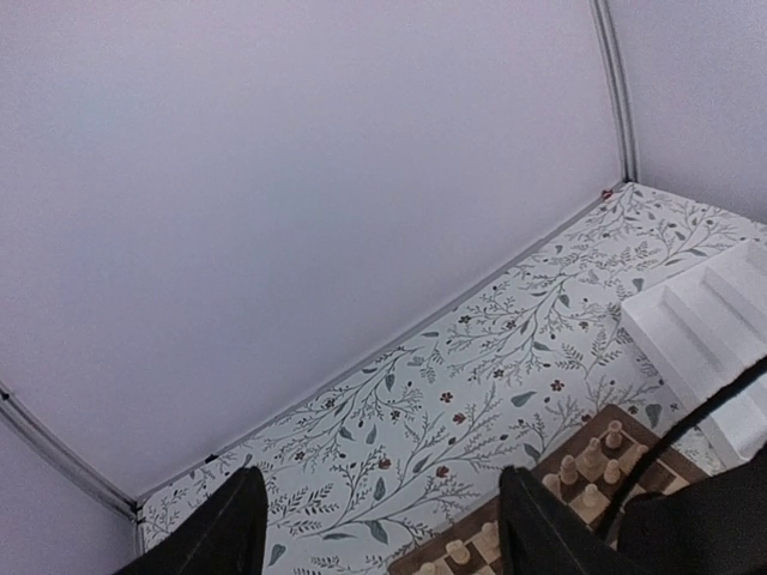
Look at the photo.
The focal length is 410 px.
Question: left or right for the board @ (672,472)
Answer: right

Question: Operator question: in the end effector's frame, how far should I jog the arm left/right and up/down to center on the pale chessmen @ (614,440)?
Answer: right: 228 mm, down: 197 mm

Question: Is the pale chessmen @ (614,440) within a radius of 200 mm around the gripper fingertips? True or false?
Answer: false

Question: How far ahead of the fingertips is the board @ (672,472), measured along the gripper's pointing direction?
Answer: approx. 121 mm

